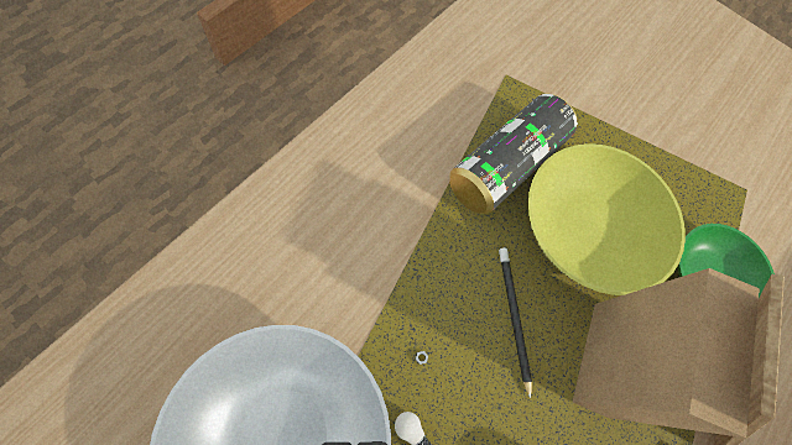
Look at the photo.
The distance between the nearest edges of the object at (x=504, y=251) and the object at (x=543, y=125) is 3.5 centimeters.
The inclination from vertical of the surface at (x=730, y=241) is 36°.
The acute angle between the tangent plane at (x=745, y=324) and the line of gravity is 90°.
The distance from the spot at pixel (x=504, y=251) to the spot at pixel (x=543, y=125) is 12.3 centimeters.
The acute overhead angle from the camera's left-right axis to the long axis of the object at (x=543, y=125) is 44°.
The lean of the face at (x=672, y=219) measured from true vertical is 27°.
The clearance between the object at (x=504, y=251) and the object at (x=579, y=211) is 2.8 centimeters.
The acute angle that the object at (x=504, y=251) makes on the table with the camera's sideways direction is 85°.
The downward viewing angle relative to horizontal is 69°.
